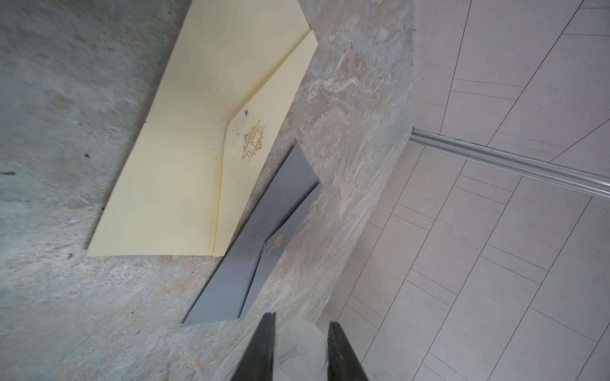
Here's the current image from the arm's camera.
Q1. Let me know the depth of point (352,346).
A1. 71.3 centimeters

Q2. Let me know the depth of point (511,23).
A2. 33.1 centimeters

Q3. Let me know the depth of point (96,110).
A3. 11.0 centimeters

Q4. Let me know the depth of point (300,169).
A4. 27.1 centimeters

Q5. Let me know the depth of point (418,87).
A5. 54.1 centimeters

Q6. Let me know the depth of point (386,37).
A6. 31.3 centimeters

